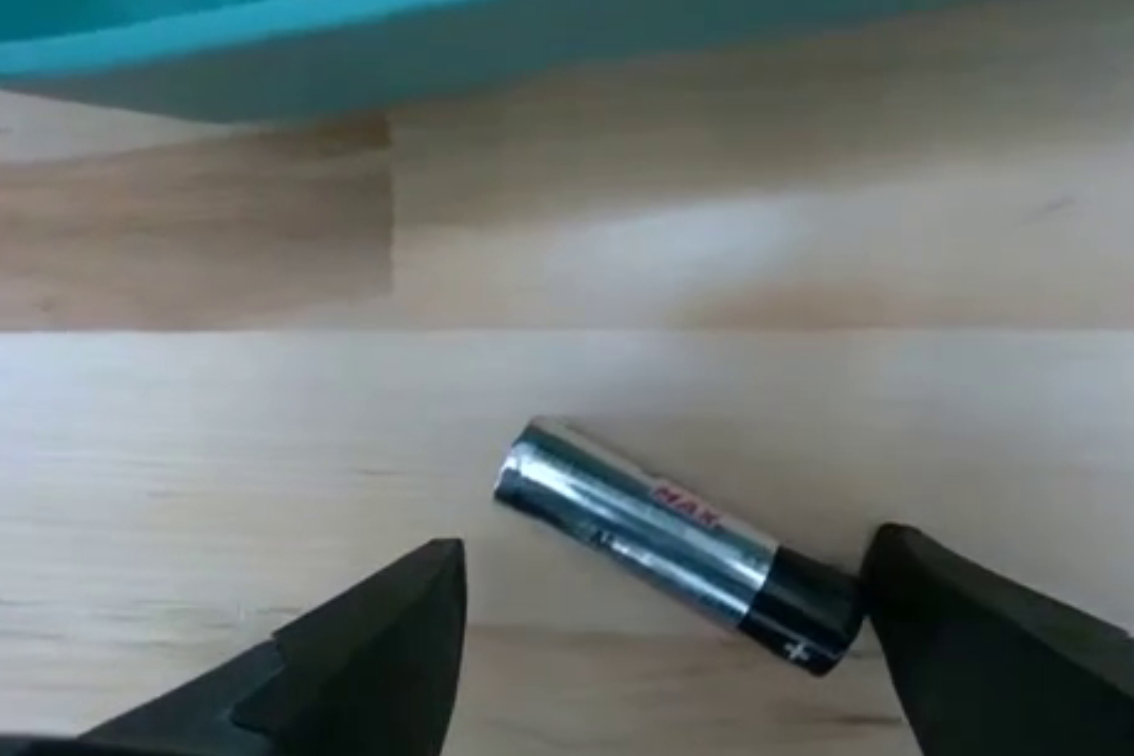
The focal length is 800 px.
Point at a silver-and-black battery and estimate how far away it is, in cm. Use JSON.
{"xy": [678, 547], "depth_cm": 10.0}
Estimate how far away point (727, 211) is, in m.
0.095
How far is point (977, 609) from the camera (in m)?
0.083
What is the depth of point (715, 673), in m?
0.107
